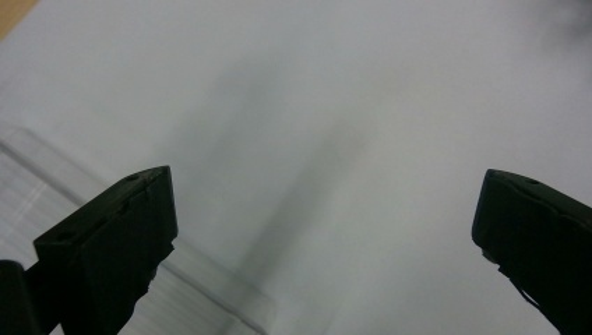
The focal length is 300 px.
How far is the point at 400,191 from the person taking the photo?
0.777 feet

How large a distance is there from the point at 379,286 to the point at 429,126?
5.26 inches

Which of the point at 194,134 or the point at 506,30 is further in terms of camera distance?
the point at 506,30

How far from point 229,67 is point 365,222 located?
0.17 meters

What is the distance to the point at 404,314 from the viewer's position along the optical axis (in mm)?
219

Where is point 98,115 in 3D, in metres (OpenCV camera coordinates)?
(-0.161, -0.043, 0.244)

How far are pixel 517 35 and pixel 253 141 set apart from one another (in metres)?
0.25

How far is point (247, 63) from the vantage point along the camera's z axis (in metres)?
0.26

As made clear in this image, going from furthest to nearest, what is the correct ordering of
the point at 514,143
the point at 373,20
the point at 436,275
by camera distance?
the point at 373,20 → the point at 514,143 → the point at 436,275

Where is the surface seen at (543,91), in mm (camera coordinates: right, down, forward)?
(211, -65, 256)

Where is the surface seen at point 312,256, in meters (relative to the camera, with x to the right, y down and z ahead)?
(0.012, 0.066, 0.226)

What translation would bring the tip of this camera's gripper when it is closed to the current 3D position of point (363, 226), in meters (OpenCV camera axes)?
(0.042, 0.037, 0.117)

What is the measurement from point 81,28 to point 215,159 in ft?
0.55

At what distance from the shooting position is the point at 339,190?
236mm

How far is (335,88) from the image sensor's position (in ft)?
0.83

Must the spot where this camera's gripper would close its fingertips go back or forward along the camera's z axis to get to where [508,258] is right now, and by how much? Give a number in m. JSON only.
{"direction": "back", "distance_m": 0.036}

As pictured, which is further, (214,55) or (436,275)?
(214,55)

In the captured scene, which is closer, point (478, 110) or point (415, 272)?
point (415, 272)

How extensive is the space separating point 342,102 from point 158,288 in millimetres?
201

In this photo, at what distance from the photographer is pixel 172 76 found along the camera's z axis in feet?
0.83

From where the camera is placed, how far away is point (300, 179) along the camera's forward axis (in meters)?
0.24

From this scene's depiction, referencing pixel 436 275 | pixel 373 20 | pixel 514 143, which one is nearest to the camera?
pixel 436 275

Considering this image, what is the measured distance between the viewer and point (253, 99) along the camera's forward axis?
25.0cm

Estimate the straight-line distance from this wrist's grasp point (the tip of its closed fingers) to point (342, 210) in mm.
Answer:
125

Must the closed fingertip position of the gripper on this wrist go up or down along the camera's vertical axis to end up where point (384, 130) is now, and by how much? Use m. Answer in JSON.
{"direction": "up", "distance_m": 0.038}

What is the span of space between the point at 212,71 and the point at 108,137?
9.9 cm

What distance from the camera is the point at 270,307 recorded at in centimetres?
21.8
